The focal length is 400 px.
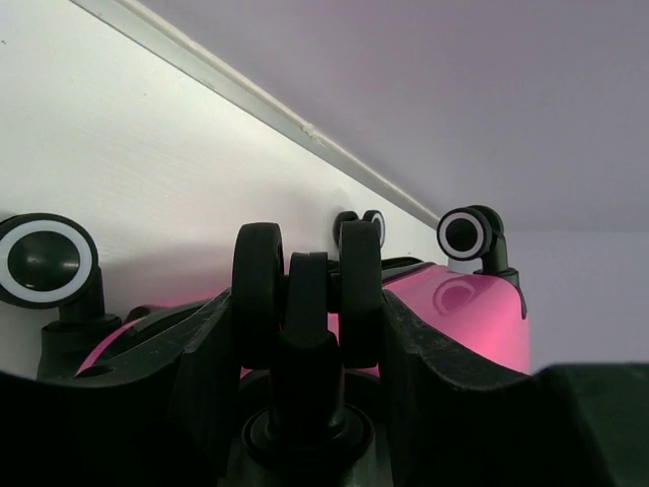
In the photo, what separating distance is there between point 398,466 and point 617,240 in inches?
33.54

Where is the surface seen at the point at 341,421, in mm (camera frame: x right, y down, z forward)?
(4, 57, 126)

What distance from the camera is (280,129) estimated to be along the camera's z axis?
18.05 inches

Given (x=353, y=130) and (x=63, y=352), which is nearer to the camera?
(x=63, y=352)

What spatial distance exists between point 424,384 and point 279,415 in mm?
69

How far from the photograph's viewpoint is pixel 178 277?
342mm

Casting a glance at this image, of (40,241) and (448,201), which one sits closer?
(40,241)

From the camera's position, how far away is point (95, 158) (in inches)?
11.28

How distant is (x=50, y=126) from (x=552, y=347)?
868 millimetres

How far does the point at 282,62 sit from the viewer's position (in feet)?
1.256

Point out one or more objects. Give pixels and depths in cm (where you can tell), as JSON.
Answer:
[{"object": "pink shell", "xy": [472, 316]}, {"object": "black twin caster wheel", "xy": [306, 295], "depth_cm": 12.8}]

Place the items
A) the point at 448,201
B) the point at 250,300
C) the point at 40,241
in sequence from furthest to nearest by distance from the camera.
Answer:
the point at 448,201 > the point at 40,241 > the point at 250,300

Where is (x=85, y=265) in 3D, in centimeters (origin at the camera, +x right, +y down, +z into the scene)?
(-15.5, 1.3, 24.7)

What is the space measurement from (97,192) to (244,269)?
8.70 inches

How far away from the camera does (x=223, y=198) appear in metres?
0.384

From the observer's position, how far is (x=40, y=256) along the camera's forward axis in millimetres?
229

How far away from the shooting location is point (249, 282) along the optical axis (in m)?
0.123

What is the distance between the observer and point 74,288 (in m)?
0.241
